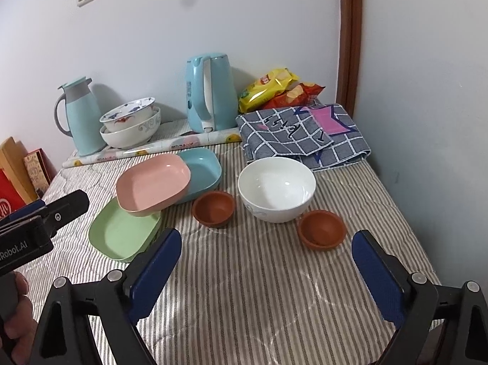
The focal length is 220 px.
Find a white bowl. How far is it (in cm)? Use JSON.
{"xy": [276, 188], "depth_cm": 38.5}
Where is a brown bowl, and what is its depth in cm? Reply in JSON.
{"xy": [213, 209], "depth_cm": 36.5}
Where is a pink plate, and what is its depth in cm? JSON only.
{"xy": [157, 181], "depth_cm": 38.5}
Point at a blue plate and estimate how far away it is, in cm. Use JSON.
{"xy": [205, 167], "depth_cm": 45.6}
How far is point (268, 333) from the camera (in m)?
0.218
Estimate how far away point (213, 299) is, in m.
0.253
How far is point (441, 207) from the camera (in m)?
0.357
